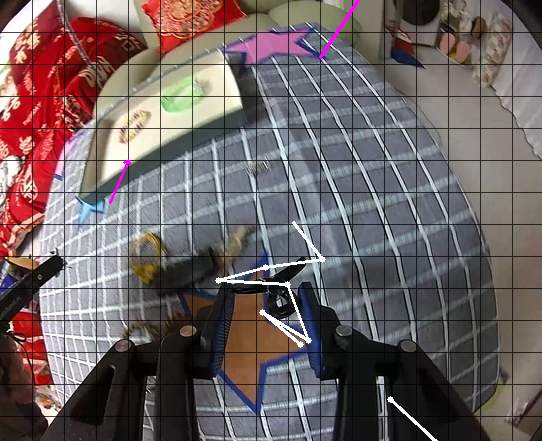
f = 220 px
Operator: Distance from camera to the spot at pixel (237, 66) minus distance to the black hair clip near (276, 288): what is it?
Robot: 20 centimeters
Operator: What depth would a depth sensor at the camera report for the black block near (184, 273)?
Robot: 21 centimeters
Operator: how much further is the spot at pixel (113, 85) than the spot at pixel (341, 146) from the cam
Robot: 34 centimeters
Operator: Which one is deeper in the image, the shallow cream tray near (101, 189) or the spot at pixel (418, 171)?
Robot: the shallow cream tray near (101, 189)
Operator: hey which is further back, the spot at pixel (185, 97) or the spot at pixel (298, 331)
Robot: the spot at pixel (185, 97)
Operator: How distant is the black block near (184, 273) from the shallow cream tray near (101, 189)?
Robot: 20 centimeters
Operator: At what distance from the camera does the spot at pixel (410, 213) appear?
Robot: 19 centimeters
